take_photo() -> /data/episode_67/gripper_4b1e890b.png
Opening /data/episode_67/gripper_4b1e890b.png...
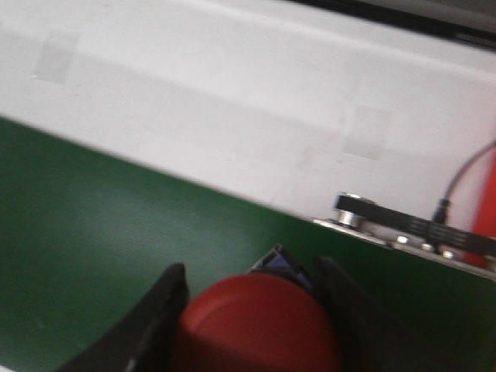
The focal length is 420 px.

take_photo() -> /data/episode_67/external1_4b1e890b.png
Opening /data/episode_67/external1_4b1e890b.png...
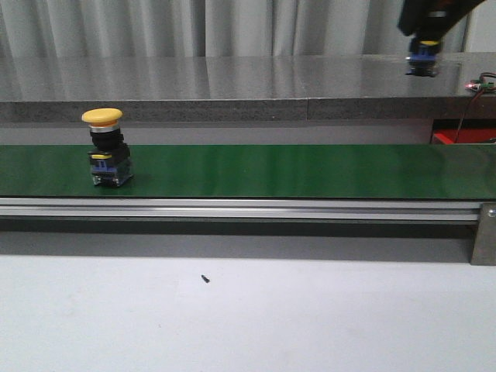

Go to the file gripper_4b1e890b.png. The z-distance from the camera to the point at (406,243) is 25cm.
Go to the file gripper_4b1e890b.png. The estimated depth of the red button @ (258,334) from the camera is 8cm.
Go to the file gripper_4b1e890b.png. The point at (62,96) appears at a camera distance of 36cm.
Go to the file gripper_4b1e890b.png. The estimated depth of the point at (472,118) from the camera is 33cm.
